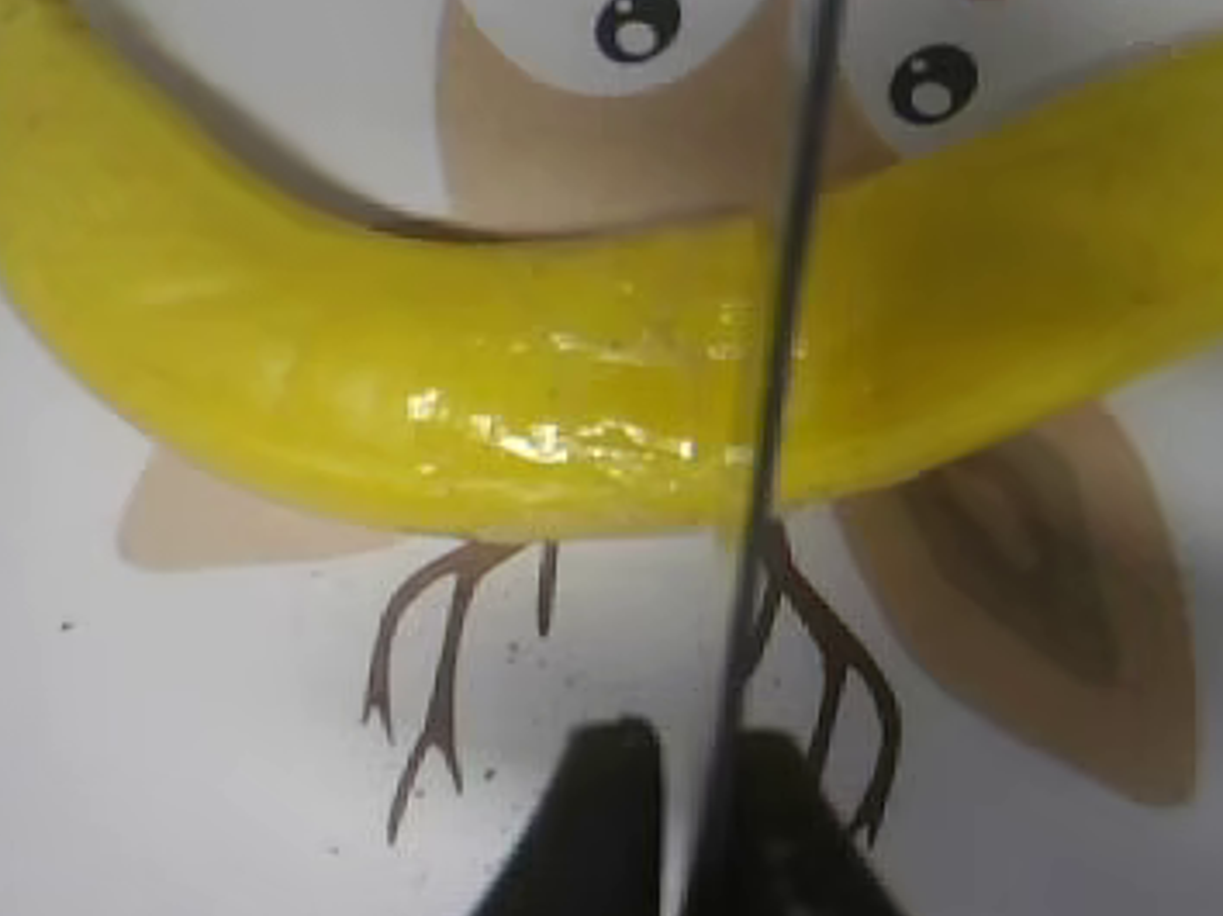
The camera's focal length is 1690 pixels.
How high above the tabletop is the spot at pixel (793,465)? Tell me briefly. The spot at pixel (793,465) is 1.3 inches above the tabletop.
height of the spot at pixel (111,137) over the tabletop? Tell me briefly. The spot at pixel (111,137) is 1.2 inches above the tabletop.
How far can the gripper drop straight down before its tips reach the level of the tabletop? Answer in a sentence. To bring its tips level with the tabletop, the hand must descend 4.0 inches.
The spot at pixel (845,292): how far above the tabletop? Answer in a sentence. Measured up from the tabletop, the spot at pixel (845,292) is at 1.3 inches.
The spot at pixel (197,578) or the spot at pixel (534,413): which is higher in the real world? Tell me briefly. The one that's higher is the spot at pixel (534,413).
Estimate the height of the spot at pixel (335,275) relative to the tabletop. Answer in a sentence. Measured up from the tabletop, the spot at pixel (335,275) is at 1.2 inches.
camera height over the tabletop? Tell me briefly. The lens's height over the tabletop is 8.7 inches.
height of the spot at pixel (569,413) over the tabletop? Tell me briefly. The spot at pixel (569,413) is 1.3 inches above the tabletop.
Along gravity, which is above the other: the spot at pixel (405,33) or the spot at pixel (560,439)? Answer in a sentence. Of the spot at pixel (405,33) and the spot at pixel (560,439), the spot at pixel (560,439) is higher.
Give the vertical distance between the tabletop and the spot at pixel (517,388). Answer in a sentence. Relative to the tabletop, the height of the spot at pixel (517,388) is 1.3 inches.
